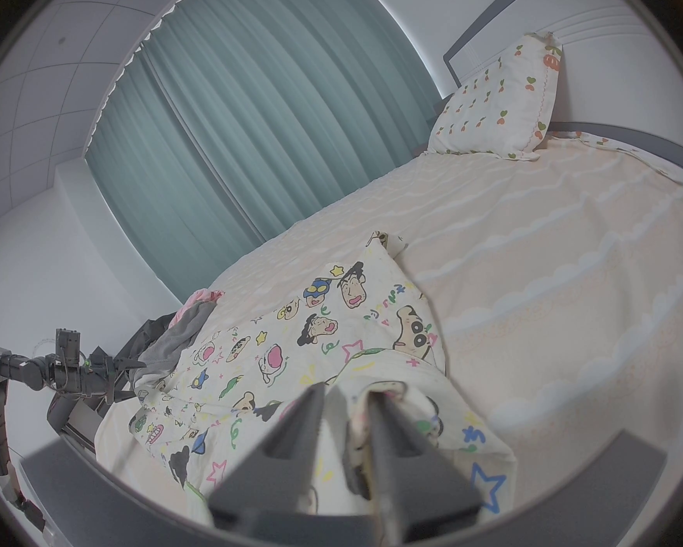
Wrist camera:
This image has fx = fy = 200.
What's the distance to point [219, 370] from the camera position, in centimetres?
about 26.9 cm
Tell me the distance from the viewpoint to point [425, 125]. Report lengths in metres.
about 1.145 m
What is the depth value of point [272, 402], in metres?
about 0.173 m
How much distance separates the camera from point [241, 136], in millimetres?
about 1211 mm
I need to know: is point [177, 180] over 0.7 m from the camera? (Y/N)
Y
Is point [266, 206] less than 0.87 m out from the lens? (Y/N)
N
